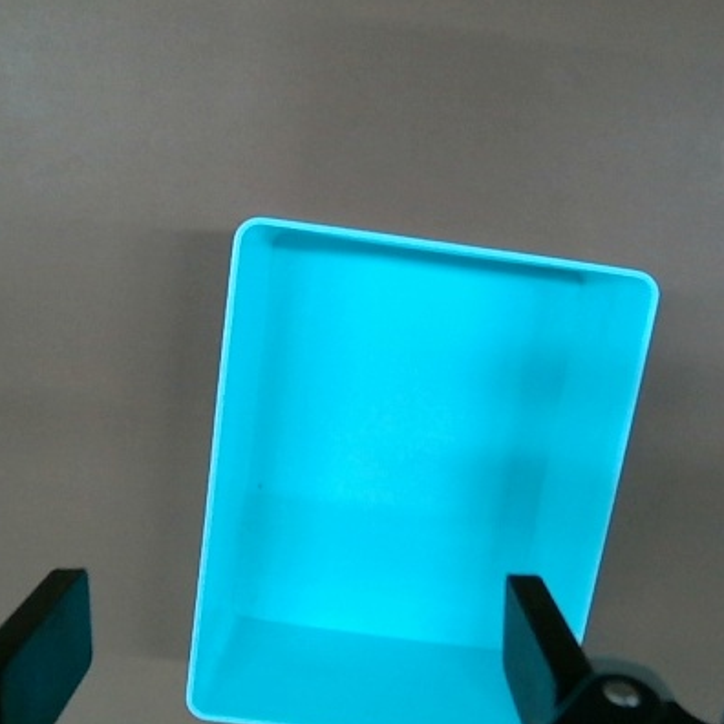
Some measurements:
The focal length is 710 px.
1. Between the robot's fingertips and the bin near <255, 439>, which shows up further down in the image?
The robot's fingertips are further down in the image.
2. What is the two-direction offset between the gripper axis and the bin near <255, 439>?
It's 2.1in left and 2.2in down.
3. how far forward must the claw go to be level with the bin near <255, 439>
Something like 13.1in.
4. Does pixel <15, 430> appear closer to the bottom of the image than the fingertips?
No.
